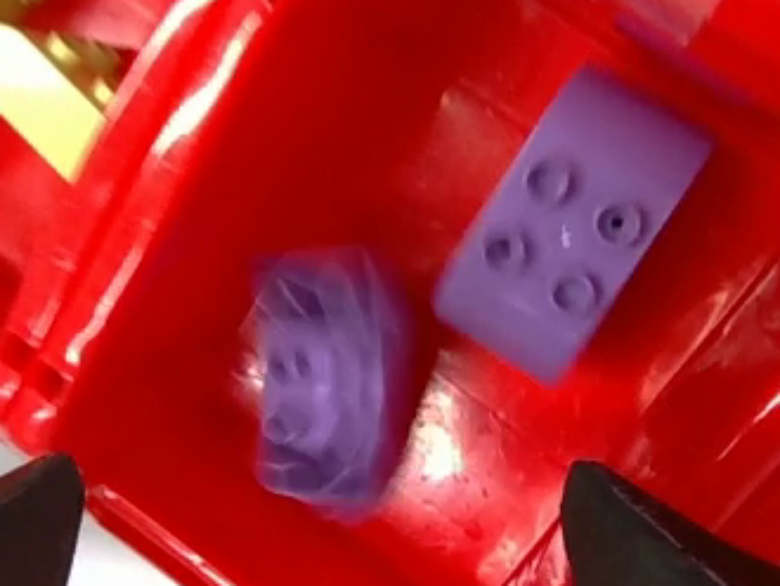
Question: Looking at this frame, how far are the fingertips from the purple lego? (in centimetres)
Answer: Around 7.6 cm to the purple lego.

